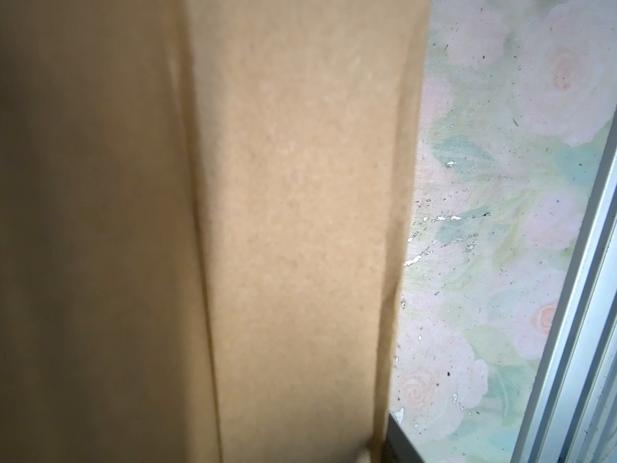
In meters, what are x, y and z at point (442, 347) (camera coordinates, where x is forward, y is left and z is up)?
(0.238, -0.125, -0.102)

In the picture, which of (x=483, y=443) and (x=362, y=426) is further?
(x=483, y=443)

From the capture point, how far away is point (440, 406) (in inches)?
9.67

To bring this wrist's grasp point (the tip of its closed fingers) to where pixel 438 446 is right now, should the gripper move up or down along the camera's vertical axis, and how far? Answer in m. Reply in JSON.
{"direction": "down", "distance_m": 0.145}

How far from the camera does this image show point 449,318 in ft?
0.770

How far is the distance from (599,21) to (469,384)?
28.8 cm

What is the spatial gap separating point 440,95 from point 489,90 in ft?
0.121

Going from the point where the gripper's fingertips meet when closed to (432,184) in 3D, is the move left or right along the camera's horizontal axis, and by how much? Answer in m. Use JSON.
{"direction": "right", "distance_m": 0.106}

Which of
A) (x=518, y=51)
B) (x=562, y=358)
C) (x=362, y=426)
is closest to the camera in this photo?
(x=362, y=426)

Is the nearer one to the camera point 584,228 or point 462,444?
point 584,228

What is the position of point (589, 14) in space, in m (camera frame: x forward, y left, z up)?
(0.210, -0.203, 0.146)

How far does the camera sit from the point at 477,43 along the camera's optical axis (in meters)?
0.209

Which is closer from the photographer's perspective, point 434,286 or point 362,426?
point 362,426

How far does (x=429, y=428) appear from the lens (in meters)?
0.248

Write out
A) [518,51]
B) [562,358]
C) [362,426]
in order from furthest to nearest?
[562,358], [518,51], [362,426]

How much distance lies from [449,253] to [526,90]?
0.128m

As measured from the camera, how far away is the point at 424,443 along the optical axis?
9.86 inches

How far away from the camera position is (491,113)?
0.215m

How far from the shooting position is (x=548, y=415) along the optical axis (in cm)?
25.0

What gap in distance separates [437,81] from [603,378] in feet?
0.987

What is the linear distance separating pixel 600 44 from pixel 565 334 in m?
0.220

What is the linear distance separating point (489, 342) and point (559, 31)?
0.773ft

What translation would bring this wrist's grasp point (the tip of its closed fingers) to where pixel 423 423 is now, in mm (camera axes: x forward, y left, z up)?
(158, -118, -120)

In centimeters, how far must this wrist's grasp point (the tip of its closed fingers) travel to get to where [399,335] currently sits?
17.3

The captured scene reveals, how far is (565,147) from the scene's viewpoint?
22.1cm

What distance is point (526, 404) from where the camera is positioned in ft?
0.815

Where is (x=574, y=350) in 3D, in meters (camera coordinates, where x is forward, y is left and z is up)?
(0.242, -0.249, -0.104)
